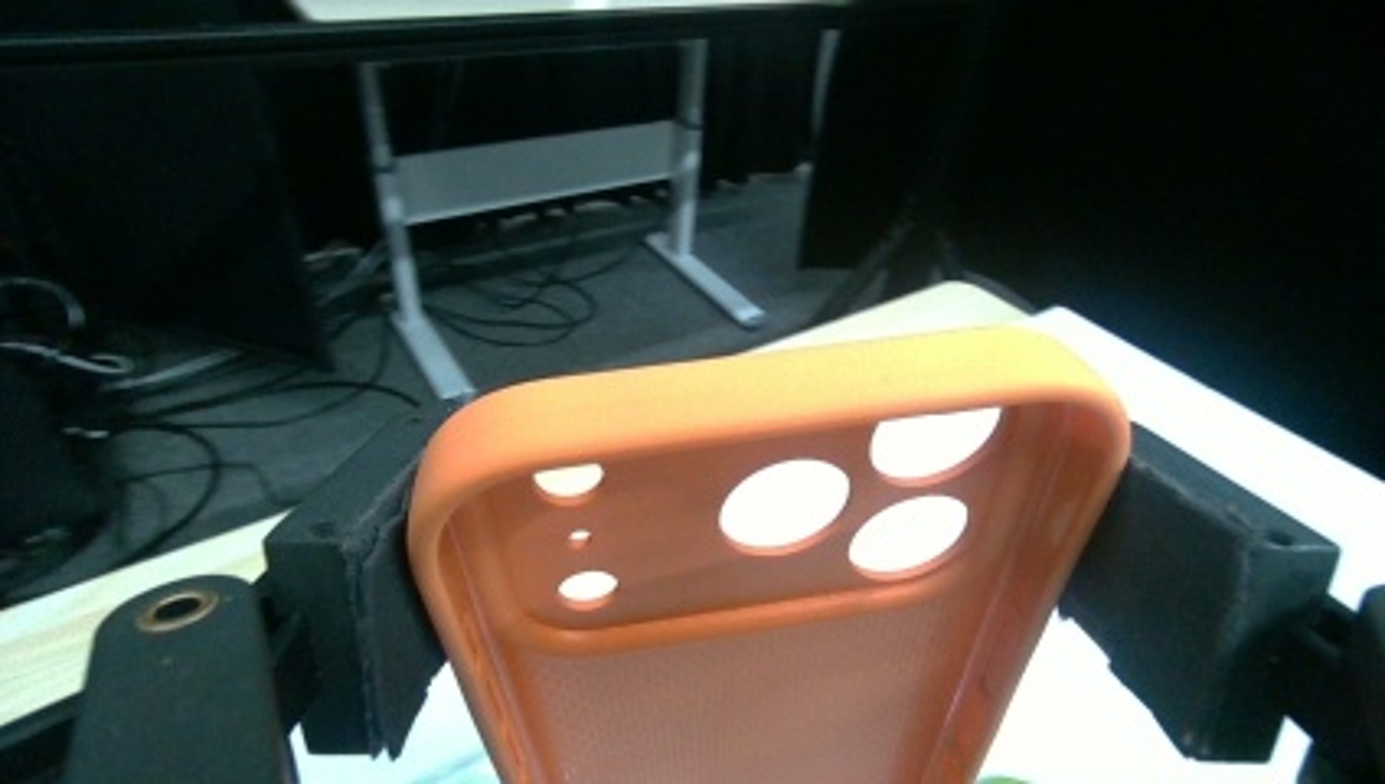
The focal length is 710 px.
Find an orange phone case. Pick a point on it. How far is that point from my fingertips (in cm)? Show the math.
Where the fingertips would meet: pixel (752, 439), depth ~ 11.4 cm
Orange phone case: pixel (743, 592), depth ~ 8.7 cm
Ahead = object depth - fingertip depth = 8.7 - 11.4 = -2.7 cm
Right of the fingertips ~ -0.3 cm
Down from the fingertips ~ 1.7 cm
Total distance = sqrt(ahead**2 + right**2 + down**2) = sqrt((-2.7)**2 + (-0.3)**2 + 1.7**2) = 3.2 cm
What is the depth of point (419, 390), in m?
1.474
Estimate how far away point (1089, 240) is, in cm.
126.4
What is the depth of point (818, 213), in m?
1.662
